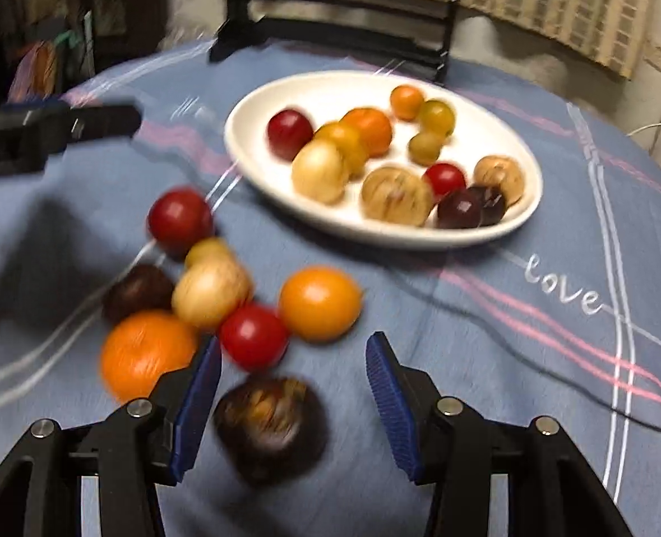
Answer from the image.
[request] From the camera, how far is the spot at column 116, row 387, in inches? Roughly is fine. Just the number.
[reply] 4
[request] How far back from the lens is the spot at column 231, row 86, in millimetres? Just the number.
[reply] 358
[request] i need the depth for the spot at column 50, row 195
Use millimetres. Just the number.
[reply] 216
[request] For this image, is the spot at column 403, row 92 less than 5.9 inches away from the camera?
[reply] nope
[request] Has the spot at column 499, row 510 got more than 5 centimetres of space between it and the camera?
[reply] yep
